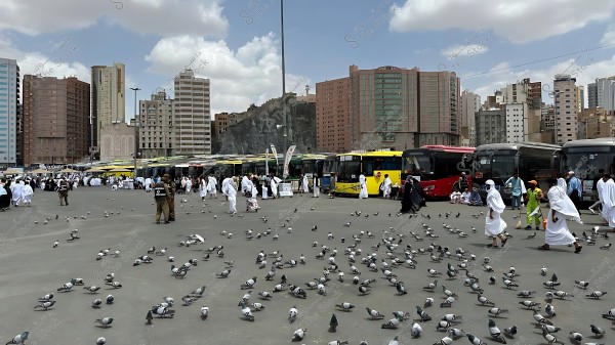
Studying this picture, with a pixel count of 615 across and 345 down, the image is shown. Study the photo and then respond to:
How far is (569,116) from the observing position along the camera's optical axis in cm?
7812

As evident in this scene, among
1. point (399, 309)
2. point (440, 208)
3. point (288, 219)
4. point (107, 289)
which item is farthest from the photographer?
point (440, 208)

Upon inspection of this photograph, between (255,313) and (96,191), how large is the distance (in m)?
39.8

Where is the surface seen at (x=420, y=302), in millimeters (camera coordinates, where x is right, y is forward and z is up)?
(1440, 6266, -1655)

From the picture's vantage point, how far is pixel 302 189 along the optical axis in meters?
32.8

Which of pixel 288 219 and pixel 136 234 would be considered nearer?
pixel 136 234

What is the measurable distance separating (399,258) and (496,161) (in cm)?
1492

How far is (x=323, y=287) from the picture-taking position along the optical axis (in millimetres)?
6664

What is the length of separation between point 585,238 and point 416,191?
7605mm

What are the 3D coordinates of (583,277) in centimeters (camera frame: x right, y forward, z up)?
(421, 750, -161)

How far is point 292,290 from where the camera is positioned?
261 inches

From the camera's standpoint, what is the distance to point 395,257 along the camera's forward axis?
9117 mm

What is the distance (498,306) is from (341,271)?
2.63 m

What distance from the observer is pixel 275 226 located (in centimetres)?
1451

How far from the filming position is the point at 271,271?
7582 mm

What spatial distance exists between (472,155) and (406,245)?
15456 millimetres

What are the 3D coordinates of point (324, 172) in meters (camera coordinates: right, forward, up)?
(1.06, 30.92, 0.00)

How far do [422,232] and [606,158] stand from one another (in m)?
10.7

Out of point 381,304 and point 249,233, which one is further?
point 249,233

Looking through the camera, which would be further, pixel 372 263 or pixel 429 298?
pixel 372 263

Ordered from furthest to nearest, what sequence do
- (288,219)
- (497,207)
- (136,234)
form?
(288,219) > (136,234) > (497,207)

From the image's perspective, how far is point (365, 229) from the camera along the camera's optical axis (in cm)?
1355

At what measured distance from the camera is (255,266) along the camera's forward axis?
8617 millimetres
